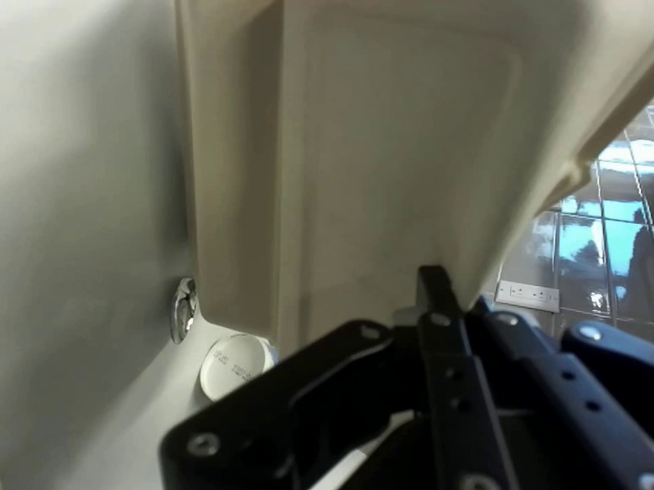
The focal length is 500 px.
3D dist the spot at pixel (556, 307) to the spot at pixel (439, 297): 923 millimeters
the spot at pixel (67, 198) range from camera: 272 millimeters
camera range to the spot at pixel (260, 427): 90 millimeters
